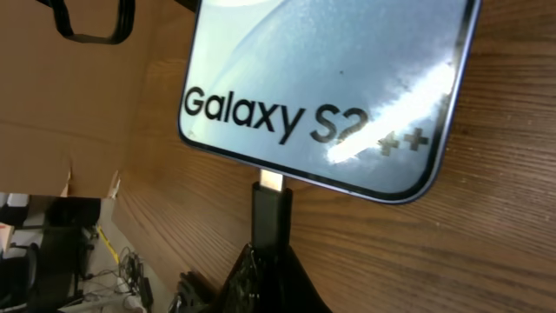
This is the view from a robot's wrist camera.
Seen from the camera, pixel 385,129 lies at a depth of 0.060 m.
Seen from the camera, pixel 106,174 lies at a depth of 0.725 m.
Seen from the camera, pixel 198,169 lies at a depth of 0.503 m.
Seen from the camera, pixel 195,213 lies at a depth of 0.490 m.
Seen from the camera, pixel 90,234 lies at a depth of 3.140 m.
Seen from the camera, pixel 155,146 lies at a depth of 0.635 m.
